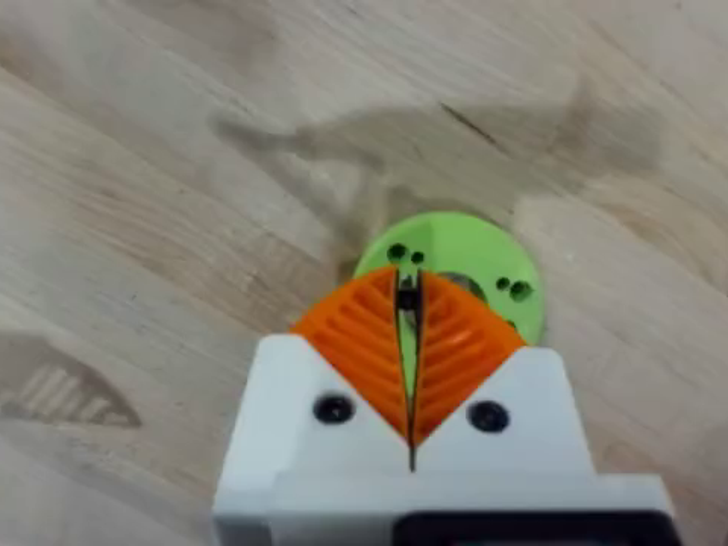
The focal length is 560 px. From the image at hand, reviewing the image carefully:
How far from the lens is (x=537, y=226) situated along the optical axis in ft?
0.865

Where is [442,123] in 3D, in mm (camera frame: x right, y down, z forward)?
(37, -70, 256)

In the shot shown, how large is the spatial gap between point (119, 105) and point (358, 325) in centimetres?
16.6

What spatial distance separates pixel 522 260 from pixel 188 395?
174 millimetres

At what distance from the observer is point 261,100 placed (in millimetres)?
255

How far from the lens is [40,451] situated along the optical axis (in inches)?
11.26

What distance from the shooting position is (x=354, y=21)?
249 mm

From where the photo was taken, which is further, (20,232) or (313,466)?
(20,232)

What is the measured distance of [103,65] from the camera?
253mm

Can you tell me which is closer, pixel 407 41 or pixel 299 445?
pixel 299 445

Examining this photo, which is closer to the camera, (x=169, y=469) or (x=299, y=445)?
(x=299, y=445)

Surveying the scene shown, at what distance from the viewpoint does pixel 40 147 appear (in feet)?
0.852

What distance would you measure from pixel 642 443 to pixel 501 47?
8.38 inches

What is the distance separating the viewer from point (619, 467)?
285 millimetres

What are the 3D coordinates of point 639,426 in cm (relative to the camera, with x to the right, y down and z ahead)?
(14.3, 8.0, 28.1)

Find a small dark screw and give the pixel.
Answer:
[405, 298]

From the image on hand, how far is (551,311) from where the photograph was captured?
271mm

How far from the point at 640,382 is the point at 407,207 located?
0.151 meters
